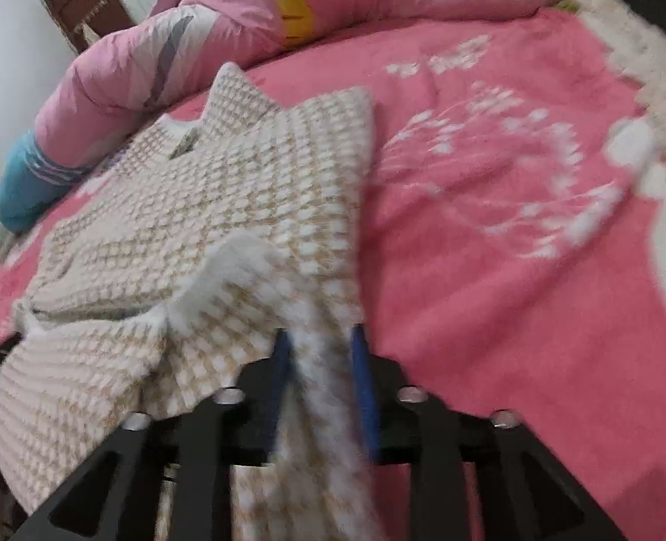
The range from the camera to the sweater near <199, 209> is 7 inches.
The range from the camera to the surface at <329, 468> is 4 inches.
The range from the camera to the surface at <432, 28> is 15 inches.
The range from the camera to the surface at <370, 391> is 3 inches.
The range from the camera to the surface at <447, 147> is 7 inches.
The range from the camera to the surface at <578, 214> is 5 inches.
